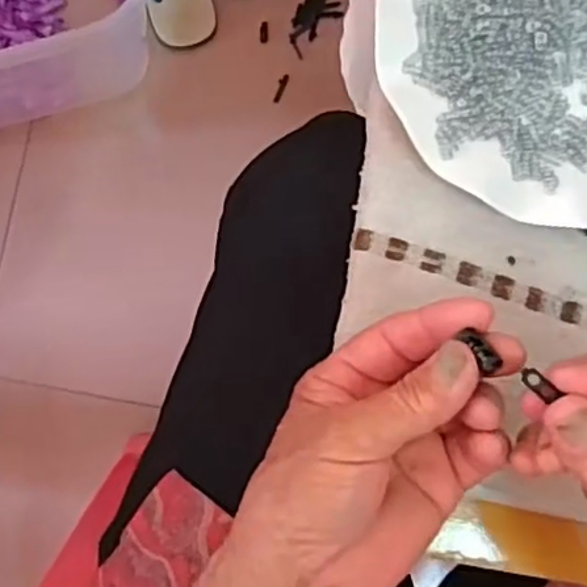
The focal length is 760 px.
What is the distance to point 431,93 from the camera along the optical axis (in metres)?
0.368

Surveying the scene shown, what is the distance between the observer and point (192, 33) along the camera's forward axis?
86.4 centimetres

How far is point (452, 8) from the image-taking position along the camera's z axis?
37.3 cm

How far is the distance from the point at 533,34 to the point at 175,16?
1.905 feet

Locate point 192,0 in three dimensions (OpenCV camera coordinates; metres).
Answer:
(-0.121, -0.351, 0.860)

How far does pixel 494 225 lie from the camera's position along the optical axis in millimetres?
382

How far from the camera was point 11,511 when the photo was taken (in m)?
0.871

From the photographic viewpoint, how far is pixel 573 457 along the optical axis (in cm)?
28.3

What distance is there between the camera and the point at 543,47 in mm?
379

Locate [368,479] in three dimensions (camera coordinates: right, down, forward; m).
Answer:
(0.027, 0.069, 0.302)

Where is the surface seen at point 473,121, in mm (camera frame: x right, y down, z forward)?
(87, -86, 371)

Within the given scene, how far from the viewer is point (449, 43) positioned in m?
0.373

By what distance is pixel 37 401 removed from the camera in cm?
88.6
